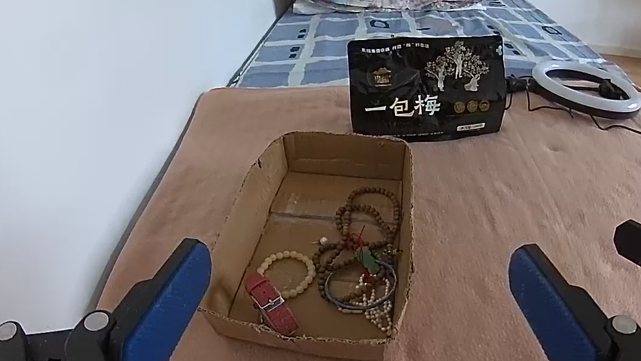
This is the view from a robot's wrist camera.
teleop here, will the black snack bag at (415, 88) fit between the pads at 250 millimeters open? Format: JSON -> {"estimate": true}
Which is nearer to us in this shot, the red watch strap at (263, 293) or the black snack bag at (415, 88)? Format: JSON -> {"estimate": "red watch strap"}
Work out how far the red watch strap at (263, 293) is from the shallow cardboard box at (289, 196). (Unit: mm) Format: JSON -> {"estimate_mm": 179}
